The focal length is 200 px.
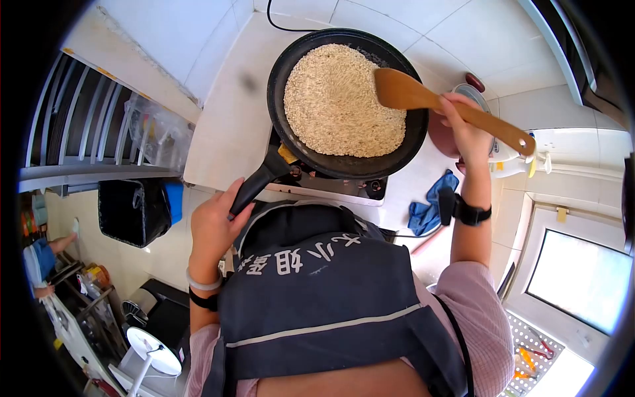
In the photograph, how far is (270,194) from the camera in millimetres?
472

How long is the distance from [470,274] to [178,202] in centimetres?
149.9

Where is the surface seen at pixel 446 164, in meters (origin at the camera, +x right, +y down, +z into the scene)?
(0.398, -0.135, 0.602)

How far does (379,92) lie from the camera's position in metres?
0.369

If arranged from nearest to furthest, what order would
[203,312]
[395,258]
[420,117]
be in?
1. [395,258]
2. [203,312]
3. [420,117]

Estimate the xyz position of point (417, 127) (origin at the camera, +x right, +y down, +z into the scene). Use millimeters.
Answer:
(191, -165, 390)

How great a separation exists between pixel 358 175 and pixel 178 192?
125.2 cm

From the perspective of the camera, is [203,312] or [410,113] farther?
[410,113]

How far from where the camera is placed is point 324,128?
400 millimetres

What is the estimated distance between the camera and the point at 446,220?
0.330 metres

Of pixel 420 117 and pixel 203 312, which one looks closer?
pixel 203 312

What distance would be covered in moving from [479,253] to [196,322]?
0.535 meters

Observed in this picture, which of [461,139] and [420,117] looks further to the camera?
[420,117]

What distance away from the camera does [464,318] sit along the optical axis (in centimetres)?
15.9

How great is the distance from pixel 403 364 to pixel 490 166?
76.0cm

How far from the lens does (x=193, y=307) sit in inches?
10.72

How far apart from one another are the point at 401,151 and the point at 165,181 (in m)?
1.162

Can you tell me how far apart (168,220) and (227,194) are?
3.451ft

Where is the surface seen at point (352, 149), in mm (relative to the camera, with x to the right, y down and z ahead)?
(51, -118, 425)

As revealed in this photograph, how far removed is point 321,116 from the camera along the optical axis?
0.396m

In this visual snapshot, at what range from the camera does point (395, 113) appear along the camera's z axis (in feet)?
1.355

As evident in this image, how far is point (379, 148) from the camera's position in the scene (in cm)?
41.9

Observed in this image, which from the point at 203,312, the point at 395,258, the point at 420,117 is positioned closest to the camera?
the point at 395,258
